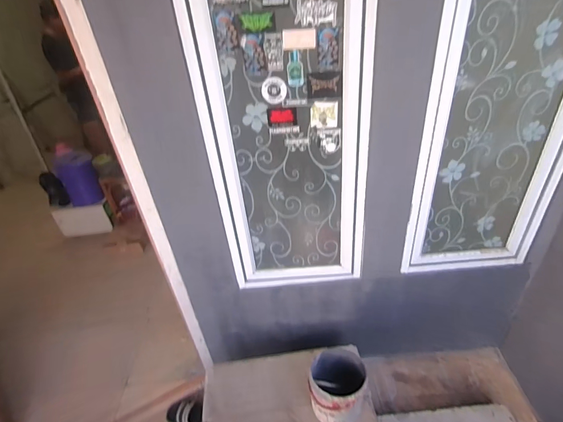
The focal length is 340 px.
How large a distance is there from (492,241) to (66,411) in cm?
206.4

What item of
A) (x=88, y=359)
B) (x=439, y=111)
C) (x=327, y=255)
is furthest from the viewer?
(x=88, y=359)

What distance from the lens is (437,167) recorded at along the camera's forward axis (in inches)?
44.62

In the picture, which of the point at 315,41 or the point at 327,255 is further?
the point at 327,255

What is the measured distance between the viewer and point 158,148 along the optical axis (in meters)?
1.04

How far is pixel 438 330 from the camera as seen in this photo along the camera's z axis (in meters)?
1.66

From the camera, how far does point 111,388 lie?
1.70 m

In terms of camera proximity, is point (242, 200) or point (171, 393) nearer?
point (242, 200)

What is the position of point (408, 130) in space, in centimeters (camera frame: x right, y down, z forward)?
(39.4, -25.0, 104.0)

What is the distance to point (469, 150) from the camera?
1.11 m

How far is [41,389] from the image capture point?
1718 millimetres

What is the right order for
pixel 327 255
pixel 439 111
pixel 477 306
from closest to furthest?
1. pixel 439 111
2. pixel 327 255
3. pixel 477 306

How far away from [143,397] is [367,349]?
1.11 m

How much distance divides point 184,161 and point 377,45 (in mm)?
654

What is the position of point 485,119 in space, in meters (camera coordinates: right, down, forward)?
(0.646, -0.288, 1.051)

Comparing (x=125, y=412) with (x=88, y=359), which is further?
(x=88, y=359)

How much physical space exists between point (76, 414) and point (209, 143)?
1.50 m

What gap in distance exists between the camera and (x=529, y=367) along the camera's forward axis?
1541 millimetres

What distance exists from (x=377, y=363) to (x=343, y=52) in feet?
4.73

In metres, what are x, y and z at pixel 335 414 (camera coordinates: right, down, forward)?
(0.175, 0.656, 1.090)

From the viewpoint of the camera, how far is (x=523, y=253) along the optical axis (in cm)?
135.4

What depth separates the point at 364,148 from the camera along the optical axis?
1.07 meters

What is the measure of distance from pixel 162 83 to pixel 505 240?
1.37 m
